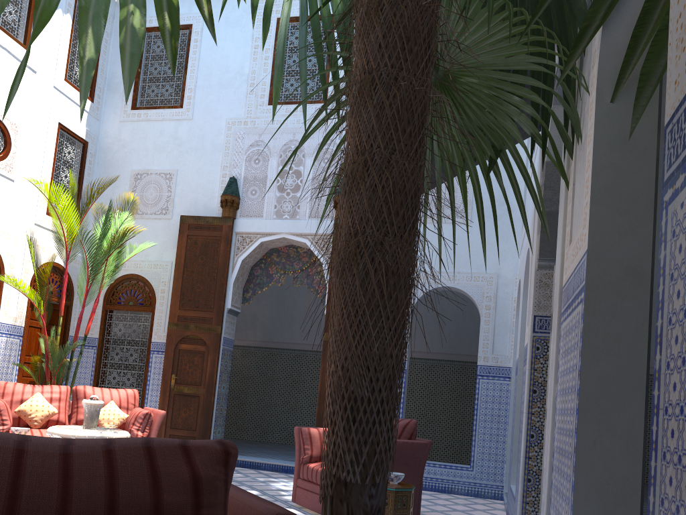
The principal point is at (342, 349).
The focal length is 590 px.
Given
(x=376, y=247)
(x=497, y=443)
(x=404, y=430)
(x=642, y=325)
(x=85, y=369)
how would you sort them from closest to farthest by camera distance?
(x=376, y=247), (x=642, y=325), (x=404, y=430), (x=497, y=443), (x=85, y=369)

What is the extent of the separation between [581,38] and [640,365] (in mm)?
839

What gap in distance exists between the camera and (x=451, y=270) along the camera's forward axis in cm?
555

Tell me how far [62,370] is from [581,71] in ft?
16.5

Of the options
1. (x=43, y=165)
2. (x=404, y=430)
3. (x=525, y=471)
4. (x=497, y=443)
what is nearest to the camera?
(x=525, y=471)

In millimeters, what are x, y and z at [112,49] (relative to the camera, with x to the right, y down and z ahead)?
(-2638, -3437, 6706)

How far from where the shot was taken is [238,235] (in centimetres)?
610

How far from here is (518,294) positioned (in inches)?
205

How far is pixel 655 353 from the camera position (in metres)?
0.82

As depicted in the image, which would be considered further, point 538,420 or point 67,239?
point 67,239

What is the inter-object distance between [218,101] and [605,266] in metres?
5.79

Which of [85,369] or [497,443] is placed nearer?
[497,443]

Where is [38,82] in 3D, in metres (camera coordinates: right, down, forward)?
(-2.96, -2.60, 5.70)

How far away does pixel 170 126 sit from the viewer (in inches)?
253

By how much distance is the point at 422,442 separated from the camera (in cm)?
382

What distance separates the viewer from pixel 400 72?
1.00 meters

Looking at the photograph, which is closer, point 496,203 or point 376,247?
point 376,247

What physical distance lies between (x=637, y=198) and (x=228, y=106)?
18.6ft

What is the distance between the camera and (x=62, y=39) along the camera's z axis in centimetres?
597

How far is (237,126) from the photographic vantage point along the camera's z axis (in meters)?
6.22

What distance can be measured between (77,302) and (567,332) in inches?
233

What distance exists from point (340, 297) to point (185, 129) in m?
6.09

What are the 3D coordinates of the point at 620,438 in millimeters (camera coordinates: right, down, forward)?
(668, 212, 1414)
